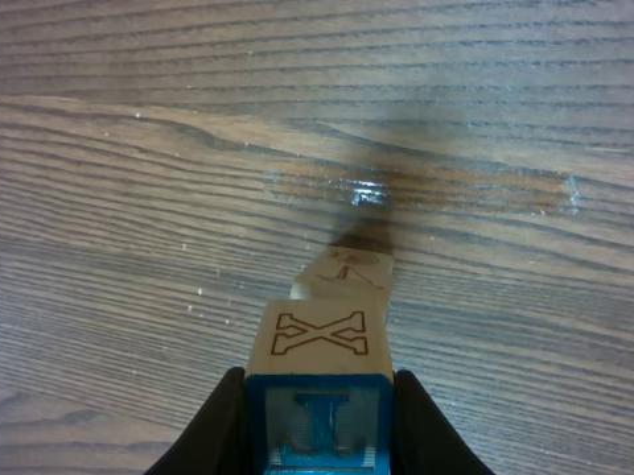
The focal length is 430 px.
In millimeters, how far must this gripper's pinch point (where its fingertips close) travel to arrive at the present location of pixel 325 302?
20

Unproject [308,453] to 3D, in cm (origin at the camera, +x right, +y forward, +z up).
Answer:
(-0.2, 8.2, -4.1)

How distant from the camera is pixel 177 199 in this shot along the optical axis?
20.5 centimetres

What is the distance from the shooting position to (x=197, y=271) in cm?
20.9

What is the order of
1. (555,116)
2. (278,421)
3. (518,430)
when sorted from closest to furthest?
1. (278,421)
2. (555,116)
3. (518,430)

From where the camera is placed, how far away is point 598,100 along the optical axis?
156 mm

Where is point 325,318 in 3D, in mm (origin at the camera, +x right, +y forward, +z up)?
(2, 95, -18)

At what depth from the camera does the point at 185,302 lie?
214mm

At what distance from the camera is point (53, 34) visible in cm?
20.5

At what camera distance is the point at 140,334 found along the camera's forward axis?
223 mm

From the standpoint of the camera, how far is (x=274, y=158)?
19.0 cm

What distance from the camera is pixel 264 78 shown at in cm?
18.5

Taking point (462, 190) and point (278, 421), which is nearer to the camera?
point (278, 421)

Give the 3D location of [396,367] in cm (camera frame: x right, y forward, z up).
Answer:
(3.7, 19.4, -5.9)

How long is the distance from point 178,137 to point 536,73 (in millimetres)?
153

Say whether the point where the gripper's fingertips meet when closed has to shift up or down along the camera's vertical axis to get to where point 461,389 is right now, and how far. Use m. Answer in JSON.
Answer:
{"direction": "down", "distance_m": 0.034}

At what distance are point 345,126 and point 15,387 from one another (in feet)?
0.777

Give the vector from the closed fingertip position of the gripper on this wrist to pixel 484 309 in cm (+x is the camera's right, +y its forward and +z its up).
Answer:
(6.8, 8.5, 0.4)

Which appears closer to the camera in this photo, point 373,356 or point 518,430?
point 373,356

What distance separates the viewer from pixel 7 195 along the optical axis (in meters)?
0.227

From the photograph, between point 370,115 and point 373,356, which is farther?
point 370,115

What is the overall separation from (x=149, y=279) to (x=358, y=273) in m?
0.116

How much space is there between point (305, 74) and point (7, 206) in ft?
0.564

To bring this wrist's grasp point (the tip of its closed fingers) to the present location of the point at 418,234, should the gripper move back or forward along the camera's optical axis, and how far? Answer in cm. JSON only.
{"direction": "forward", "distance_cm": 8.6}

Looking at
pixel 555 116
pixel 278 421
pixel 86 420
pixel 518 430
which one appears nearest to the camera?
pixel 278 421

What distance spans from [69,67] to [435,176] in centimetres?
17.7

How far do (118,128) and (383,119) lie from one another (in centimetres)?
12.5
